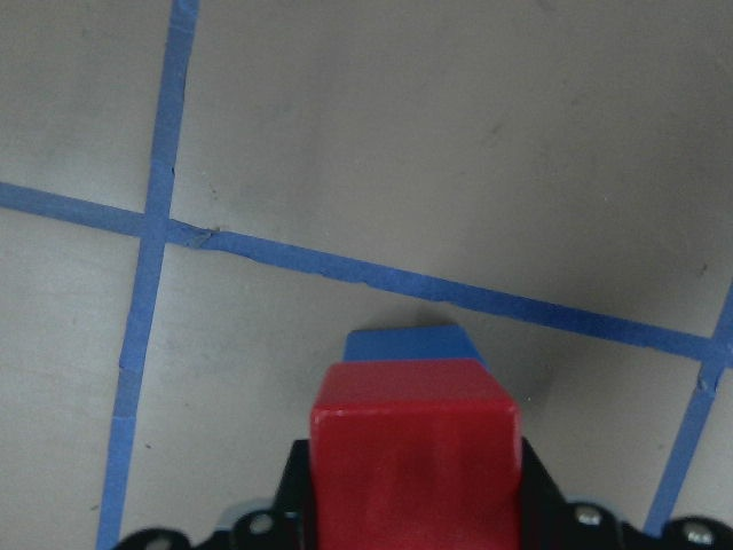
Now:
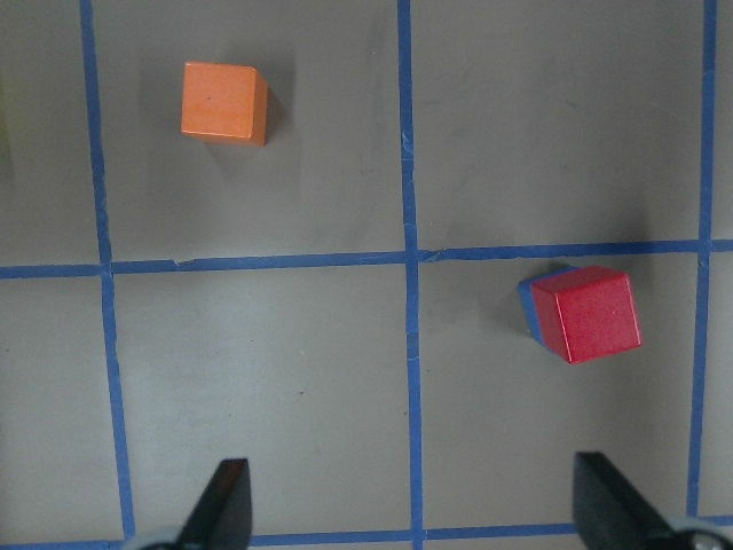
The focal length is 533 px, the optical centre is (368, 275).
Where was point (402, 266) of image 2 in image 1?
[133, 241]
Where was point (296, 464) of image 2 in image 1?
out of view
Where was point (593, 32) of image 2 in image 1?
out of view
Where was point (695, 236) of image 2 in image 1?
[707, 333]
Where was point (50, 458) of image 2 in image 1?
out of view
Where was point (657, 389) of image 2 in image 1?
out of view
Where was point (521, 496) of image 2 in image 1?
out of view
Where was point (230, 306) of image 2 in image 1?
out of view
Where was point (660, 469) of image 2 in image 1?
out of view
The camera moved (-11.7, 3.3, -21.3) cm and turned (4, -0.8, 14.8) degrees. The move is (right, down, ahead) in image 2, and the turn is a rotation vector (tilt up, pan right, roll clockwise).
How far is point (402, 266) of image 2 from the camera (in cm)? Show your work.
Match in image 1: (133, 241)
Lens distortion: small
Without the rotation = (133, 241) rotated by (-4, 0.8, -14.8) degrees = (145, 338)
Shift in x = 145 − 402 = -257 px
Pixels from centre = 145 − 368 = -223 px
Depth = (focal length × move right − pixels from centre × move ahead) ÷ shift = (533 × (-11.7) − (-223) × (-21.3)) ÷ (-257) = (-6236.1 − 4749.9) ÷ (-257) = -10986 ÷ (-257) = 42.7 cm
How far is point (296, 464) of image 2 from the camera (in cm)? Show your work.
Match in image 1: out of view, so can't triangulate
Estimated depth ≈ 44.8 cm
